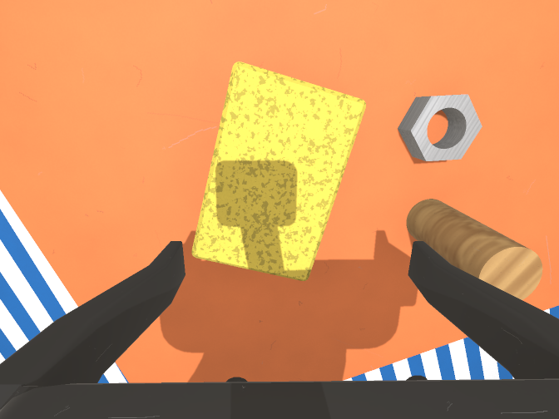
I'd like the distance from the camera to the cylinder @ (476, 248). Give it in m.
0.137 meters
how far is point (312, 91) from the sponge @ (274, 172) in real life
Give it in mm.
39 millimeters
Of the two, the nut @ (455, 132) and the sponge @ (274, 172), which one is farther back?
The nut
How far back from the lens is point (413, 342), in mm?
224 millimeters
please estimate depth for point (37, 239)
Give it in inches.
7.4 inches
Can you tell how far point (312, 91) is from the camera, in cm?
14.0 centimeters
